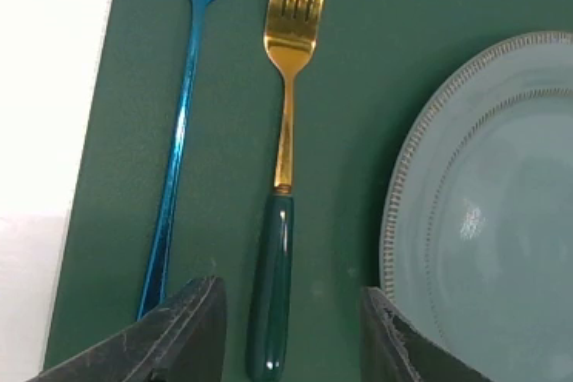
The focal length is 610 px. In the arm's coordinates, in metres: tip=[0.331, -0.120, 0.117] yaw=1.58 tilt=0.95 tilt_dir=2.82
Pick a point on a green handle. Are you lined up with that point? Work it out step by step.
Green handle: at (271, 293)
Where the gripper would land, going straight down: (192, 265)
Error right in the image ≈ 0.032 m
Error up in the image ≈ -0.011 m
Image right, in the arm's axes = (cos(yaw), sin(yaw)) = (cos(1.58), sin(1.58)) = (-0.009, 1.000)
Image up, in the arm's axes = (-sin(yaw), cos(yaw)) = (-1.000, -0.009)
Move = error right * image right + error up * image up = 0.032 * (-0.009, 1.000) + (-0.011) * (-1.000, -0.009) = (0.011, 0.032) m
Goal = tip + move = (0.331, -0.120) + (0.011, 0.032) = (0.342, -0.088) m
Length of the move = sqrt(0.011^2 + 0.032^2) = 0.034 m
Lined up (within 0.02 m)? 0.034 >= 0.02, so no
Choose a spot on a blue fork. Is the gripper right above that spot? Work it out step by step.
Blue fork: at (188, 87)
Where the gripper would land, going straight down: (192, 265)
Error right in the image ≈ -0.003 m
Error up in the image ≈ 0.072 m
Image right, in the arm's axes = (cos(yaw), sin(yaw)) = (cos(1.58), sin(1.58)) = (-0.009, 1.000)
Image up, in the arm's axes = (-sin(yaw), cos(yaw)) = (-1.000, -0.009)
Move = error right * image right + error up * image up = -0.003 * (-0.009, 1.000) + 0.072 * (-1.000, -0.009) = (-0.072, -0.004) m
Goal = tip + move = (0.331, -0.120) + (-0.072, -0.004) = (0.259, -0.124) m
Length of the move = sqrt((-0.072)^2 + (-0.004)^2) = 0.072 m
Lined up (within 0.02 m)? 0.072 >= 0.02, so no
